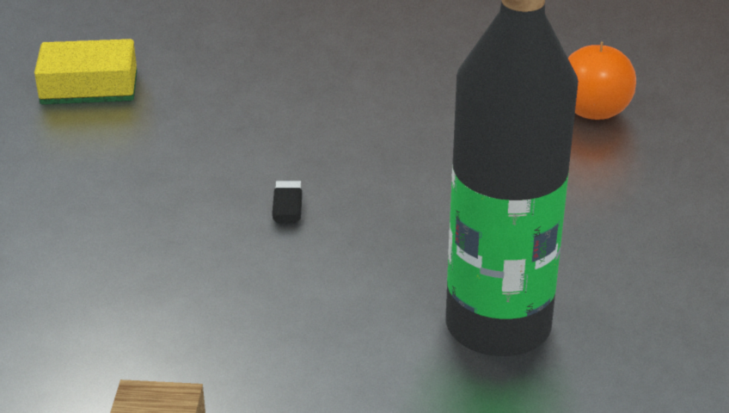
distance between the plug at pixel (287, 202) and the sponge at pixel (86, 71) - 0.3 m
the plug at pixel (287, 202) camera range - 1.2 m
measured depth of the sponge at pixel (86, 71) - 1.4 m
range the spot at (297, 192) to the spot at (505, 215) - 0.3 m
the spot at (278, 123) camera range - 1.4 m
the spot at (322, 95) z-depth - 1.4 m
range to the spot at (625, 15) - 1.5 m
